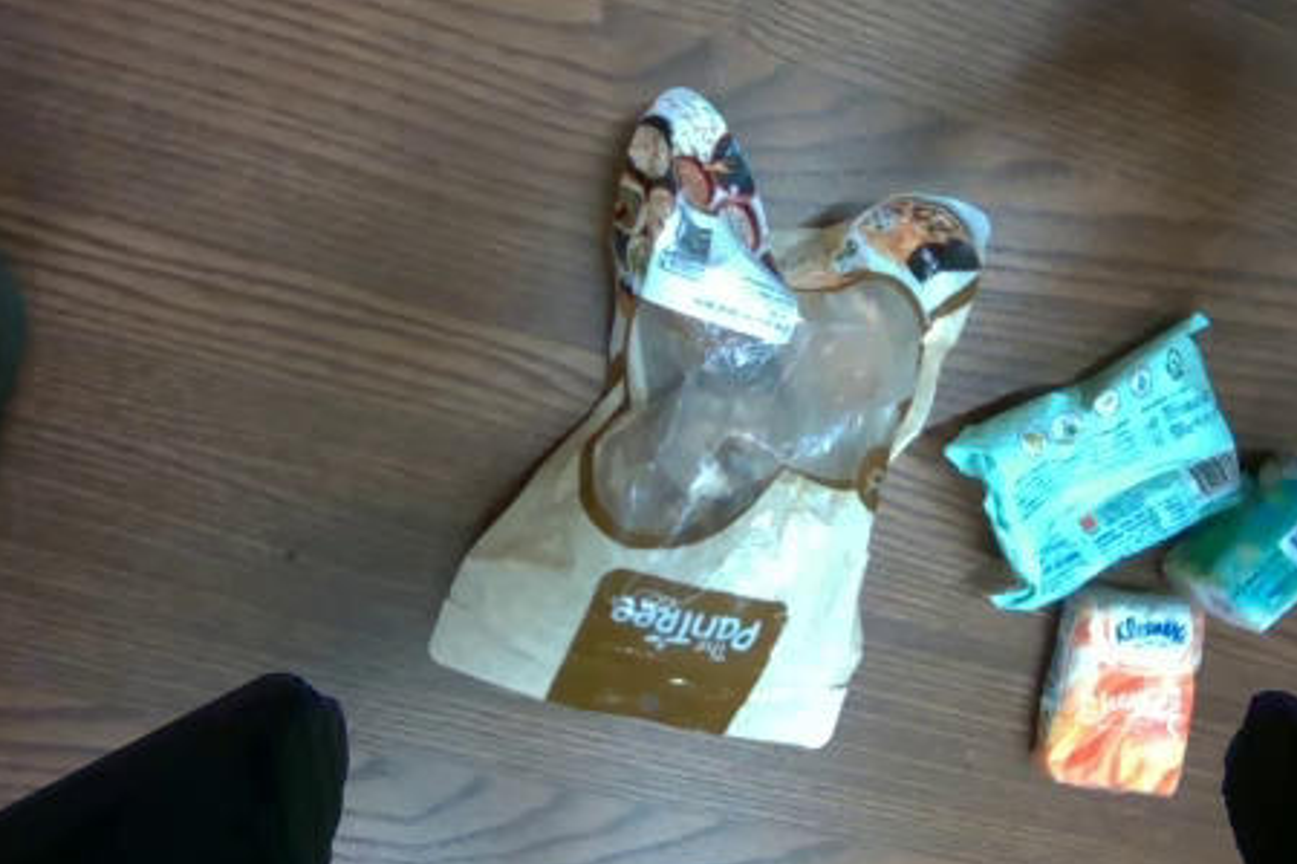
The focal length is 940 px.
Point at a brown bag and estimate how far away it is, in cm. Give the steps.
Pixel: (662, 576)
Edges: (620, 711), (815, 229)
Span in pixels = √((815 − 620)² + (711 − 229)²) = 520 px
Actual span ≈ 18.6 cm
Distance = focal length × actual span / span in pixels = 940 × 18.6 / 520 = 33.6 cm
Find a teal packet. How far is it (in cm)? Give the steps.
Pixel: (1104, 460)
Edges: (1064, 387), (1144, 547)
Span in pixels = √((1144 − 1064)² + (547 − 387)²) = 179 px
Actual span ≈ 6.9 cm
Distance = focal length × actual span / span in pixels = 940 × 6.9 / 179 = 36.2 cm
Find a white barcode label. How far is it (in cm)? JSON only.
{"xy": [1214, 472], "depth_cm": 36.2}
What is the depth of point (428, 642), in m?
0.340
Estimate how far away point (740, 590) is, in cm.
32.3
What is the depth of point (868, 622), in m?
0.368
